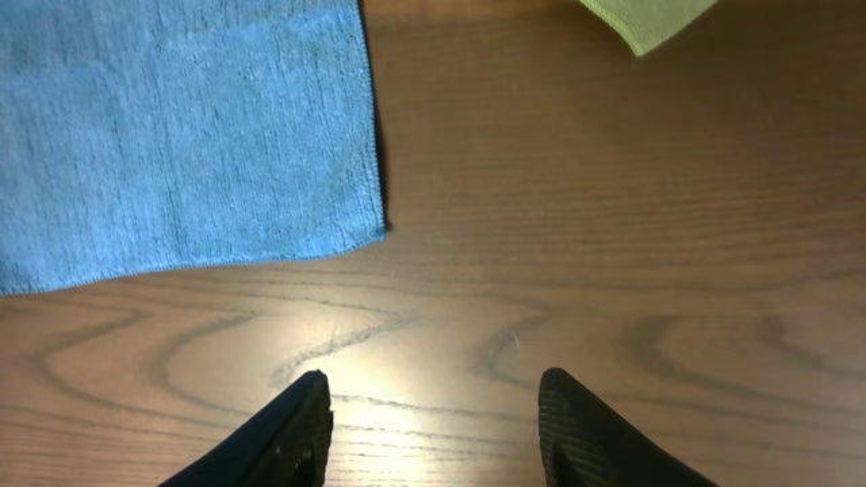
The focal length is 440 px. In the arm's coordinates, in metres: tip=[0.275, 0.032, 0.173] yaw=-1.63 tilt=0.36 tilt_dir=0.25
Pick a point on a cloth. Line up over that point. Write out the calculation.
Cloth: at (187, 134)
Where the gripper would land: (463, 273)
Error right in the picture ~ -0.185 m
Error up in the picture ~ 0.088 m
Picture right, in the arm's axes = (cos(yaw), sin(yaw)) = (cos(-1.63), sin(-1.63)) = (-0.059, -0.998)
Picture up, in the arm's axes = (-sin(yaw), cos(yaw)) = (0.998, -0.059)
Move = error right * picture right + error up * picture up = -0.185 * (-0.059, -0.998) + 0.088 * (0.998, -0.059) = (0.099, 0.179) m
New position = tip + move = (0.275, 0.032) + (0.099, 0.179) = (0.374, 0.211) m
Length of the move = sqrt(0.099**2 + 0.179**2) = 0.205 m
Lined up to begin with (within 0.02 m)? 0.205 >= 0.02, so no
